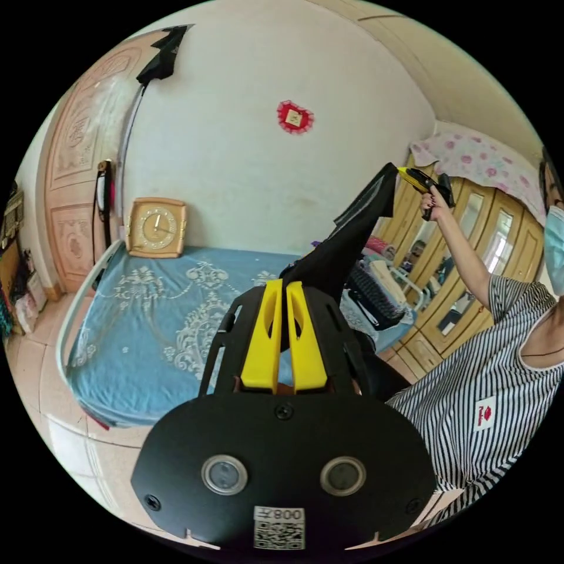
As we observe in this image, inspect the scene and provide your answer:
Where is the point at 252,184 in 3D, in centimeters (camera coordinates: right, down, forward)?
(-26.5, -84.9, 121.2)

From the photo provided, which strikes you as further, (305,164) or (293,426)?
(305,164)

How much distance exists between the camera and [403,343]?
1721mm

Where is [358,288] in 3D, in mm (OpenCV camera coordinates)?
(625, 19, 1298)

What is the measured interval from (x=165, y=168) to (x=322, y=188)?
1428 millimetres

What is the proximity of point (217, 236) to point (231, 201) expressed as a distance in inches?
13.34

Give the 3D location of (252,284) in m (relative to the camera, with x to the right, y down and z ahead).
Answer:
(-0.234, -0.014, 1.206)

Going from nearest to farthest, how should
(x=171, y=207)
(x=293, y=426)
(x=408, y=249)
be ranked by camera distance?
(x=293, y=426) < (x=171, y=207) < (x=408, y=249)

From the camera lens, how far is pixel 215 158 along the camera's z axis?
96.1 centimetres

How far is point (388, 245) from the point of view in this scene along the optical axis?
1.648m

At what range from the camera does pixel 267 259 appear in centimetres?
156.9

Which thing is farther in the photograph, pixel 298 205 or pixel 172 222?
pixel 298 205

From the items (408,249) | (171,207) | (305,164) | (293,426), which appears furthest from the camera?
(408,249)

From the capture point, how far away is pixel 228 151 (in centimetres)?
96.0

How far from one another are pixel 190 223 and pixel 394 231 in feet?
7.898

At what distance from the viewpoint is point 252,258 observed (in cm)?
150.5

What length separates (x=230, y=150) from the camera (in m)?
0.963

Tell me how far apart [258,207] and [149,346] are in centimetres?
132.2

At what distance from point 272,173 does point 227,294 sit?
106.1 centimetres

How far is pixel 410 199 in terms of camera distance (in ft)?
5.411

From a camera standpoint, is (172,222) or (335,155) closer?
(172,222)

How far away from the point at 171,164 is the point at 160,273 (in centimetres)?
81.6

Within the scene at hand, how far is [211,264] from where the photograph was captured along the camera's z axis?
4.027 ft
